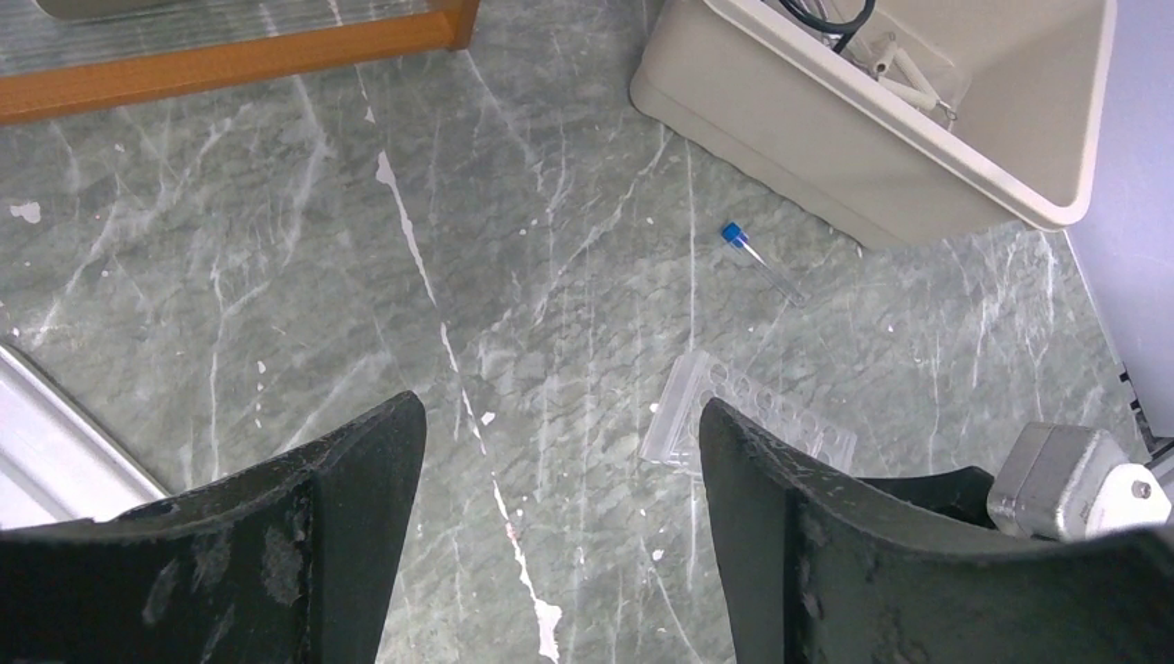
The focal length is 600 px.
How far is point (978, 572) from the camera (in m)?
0.044
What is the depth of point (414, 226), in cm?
36.8
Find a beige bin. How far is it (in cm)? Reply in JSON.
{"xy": [831, 145], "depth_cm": 37.4}
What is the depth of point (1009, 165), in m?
0.409
